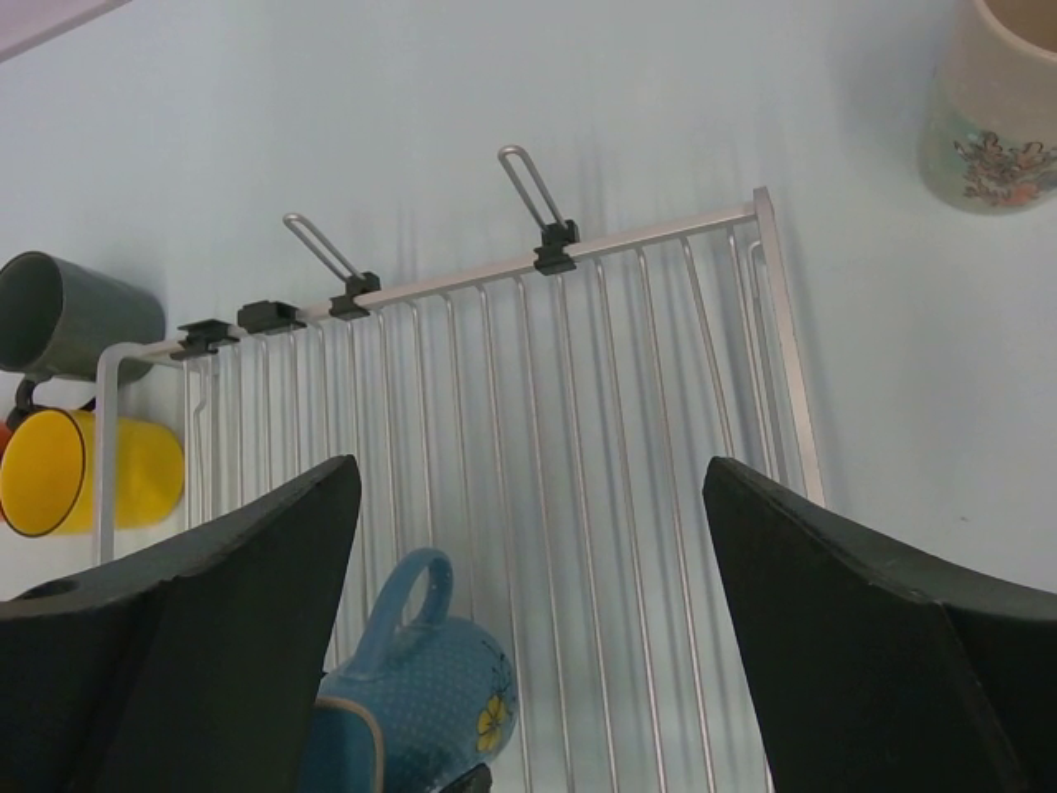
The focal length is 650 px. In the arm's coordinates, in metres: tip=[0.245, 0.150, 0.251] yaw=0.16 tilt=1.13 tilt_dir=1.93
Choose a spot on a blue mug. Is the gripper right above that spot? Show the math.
Blue mug: pixel (420, 709)
Going straight down, the gripper lands at: (698, 507)
Gap right in the image: about -0.102 m
Gap up in the image: about -0.088 m
Image right, in the arm's axes = (cos(yaw), sin(yaw)) = (cos(0.16), sin(0.16)) = (0.987, 0.159)
Image up, in the arm's axes = (-sin(yaw), cos(yaw)) = (-0.159, 0.987)
Move = gap right * image right + gap up * image up = -0.102 * (0.987, 0.159) + (-0.088) * (-0.159, 0.987) = (-0.087, -0.103) m
Goal = tip + move = (0.245, 0.150) + (-0.087, -0.103) = (0.158, 0.047) m
Length of the move = sqrt((-0.087)^2 + (-0.103)^2) = 0.135 m
Lined up (within 0.02 m)? 0.135 >= 0.02, so no
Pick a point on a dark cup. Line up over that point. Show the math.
Dark cup: pixel (63, 313)
Going straight down, the gripper lands at: (698, 507)
Gap right in the image: about -0.408 m
Gap up in the image: about 0.138 m
Image right, in the arm's axes = (cos(yaw), sin(yaw)) = (cos(0.16), sin(0.16)) = (0.987, 0.159)
Image up, in the arm's axes = (-sin(yaw), cos(yaw)) = (-0.159, 0.987)
Move = gap right * image right + gap up * image up = -0.408 * (0.987, 0.159) + 0.138 * (-0.159, 0.987) = (-0.425, 0.071) m
Goal = tip + move = (0.245, 0.150) + (-0.425, 0.071) = (-0.180, 0.221) m
Length of the move = sqrt((-0.425)^2 + 0.071^2) = 0.431 m
Lined up to begin with (within 0.02 m)? 0.431 >= 0.02, so no
